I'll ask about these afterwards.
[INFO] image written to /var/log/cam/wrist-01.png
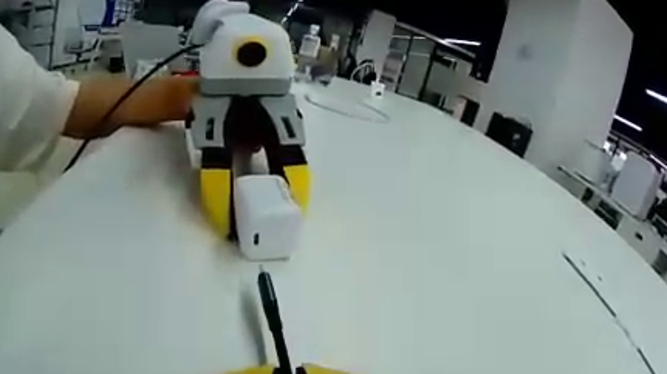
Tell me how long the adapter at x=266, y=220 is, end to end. Roughly 0.056 m
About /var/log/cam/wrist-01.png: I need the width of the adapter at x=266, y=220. Roughly 0.038 m
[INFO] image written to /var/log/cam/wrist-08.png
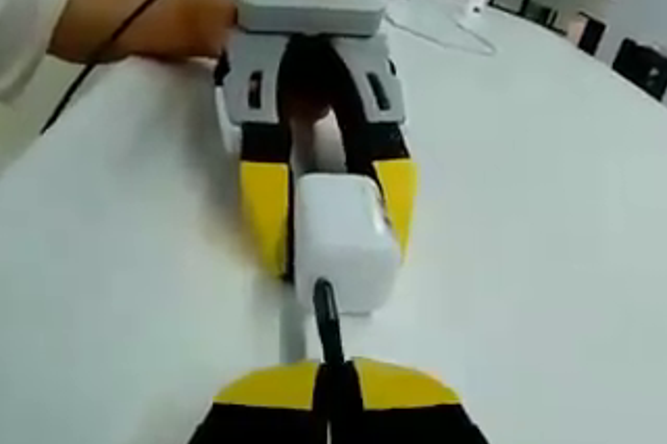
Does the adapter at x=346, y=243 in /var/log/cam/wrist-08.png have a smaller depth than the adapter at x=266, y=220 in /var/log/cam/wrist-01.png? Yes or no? Yes
